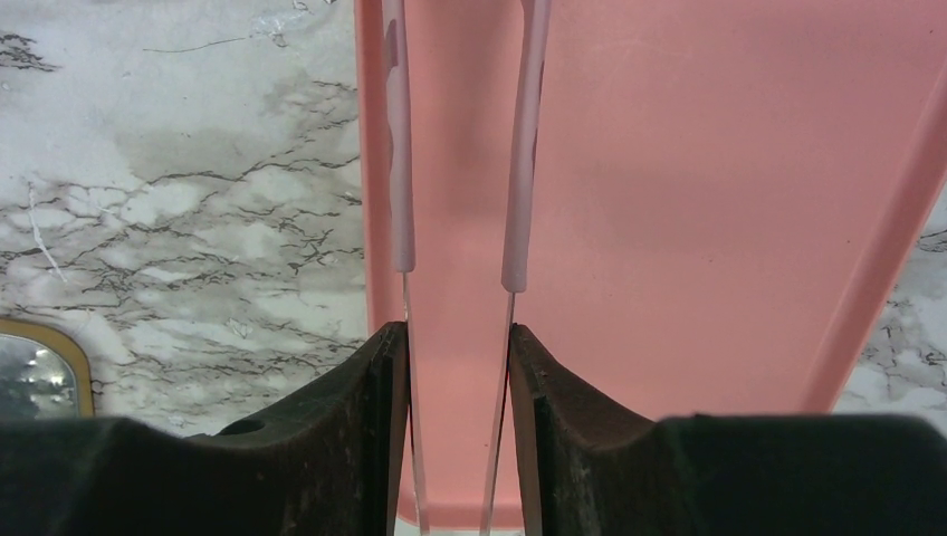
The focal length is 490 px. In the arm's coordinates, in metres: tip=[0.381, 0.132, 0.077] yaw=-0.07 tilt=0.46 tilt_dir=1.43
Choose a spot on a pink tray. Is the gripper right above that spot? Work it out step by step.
Pink tray: pixel (744, 139)
Going straight down, the gripper lands at: (459, 259)
Offset right in the image ≈ 0.111 m
Offset up in the image ≈ 0.049 m
Image right, in the arm's axes = (cos(yaw), sin(yaw)) = (cos(-0.07), sin(-0.07)) = (0.998, -0.070)
Image up, in the arm's axes = (-sin(yaw), cos(yaw)) = (0.070, 0.998)
Move = offset right · image right + offset up · image up = 0.111 · (0.998, -0.070) + 0.049 · (0.070, 0.998) = (0.114, 0.041) m
Target = tip + move = (0.381, 0.132) + (0.114, 0.041) = (0.495, 0.173) m
Length of the move = √(0.114² + 0.041²) = 0.121 m
Lined up (within 0.02 m)? 0.121 ≥ 0.02, so no
